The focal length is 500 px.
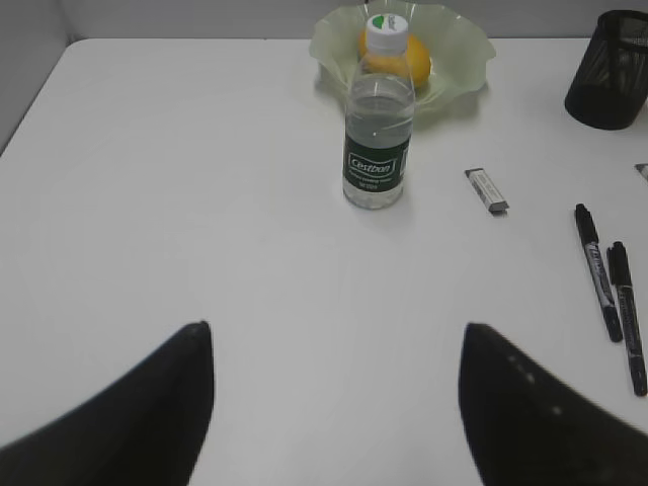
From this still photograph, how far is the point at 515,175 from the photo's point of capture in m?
0.51

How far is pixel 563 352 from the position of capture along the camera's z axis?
1.252 ft

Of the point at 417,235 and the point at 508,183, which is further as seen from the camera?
the point at 508,183

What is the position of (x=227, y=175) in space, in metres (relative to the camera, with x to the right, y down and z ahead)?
(-0.098, -0.051, 0.506)

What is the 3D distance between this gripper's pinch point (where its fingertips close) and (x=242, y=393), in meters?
0.26

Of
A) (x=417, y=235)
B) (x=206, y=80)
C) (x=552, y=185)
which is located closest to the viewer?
(x=417, y=235)

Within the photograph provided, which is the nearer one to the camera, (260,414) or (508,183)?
(260,414)

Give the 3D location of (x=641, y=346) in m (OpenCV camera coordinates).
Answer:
(0.238, 0.091, 0.378)

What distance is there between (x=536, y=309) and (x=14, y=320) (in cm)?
41.4

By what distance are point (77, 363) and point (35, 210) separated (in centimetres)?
17.7

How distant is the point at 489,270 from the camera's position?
1.414 ft

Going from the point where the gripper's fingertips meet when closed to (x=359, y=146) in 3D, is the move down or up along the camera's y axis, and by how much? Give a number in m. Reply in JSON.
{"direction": "up", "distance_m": 0.104}

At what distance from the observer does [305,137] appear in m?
0.55

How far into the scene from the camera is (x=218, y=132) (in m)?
0.55

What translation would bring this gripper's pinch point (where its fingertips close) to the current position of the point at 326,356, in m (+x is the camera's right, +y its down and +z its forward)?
(-0.001, 0.063, 0.256)

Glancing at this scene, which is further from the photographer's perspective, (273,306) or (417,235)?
(417,235)

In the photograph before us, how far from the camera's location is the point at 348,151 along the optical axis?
44.5cm

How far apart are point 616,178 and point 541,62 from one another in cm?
21.9

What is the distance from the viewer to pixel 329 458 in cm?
32.9

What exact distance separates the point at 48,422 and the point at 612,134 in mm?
598

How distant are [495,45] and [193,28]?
40.6 centimetres

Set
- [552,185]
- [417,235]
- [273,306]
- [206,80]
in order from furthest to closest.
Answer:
[206,80] > [552,185] > [417,235] > [273,306]

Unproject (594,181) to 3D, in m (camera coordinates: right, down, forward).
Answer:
(0.273, -0.045, 0.507)

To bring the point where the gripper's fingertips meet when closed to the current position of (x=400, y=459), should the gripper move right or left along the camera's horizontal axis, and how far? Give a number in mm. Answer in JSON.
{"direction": "right", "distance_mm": 47}

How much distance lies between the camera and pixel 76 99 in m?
0.58

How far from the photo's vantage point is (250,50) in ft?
2.18

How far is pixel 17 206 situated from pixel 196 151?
0.17m
